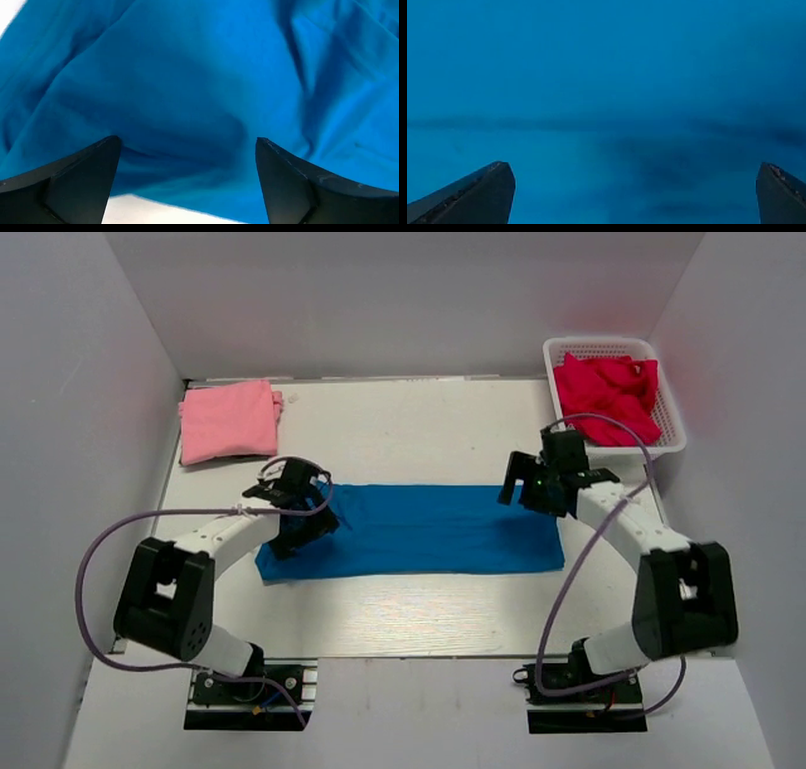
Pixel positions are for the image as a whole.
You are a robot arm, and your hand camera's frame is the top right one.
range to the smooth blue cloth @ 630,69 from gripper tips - 72 millimeters
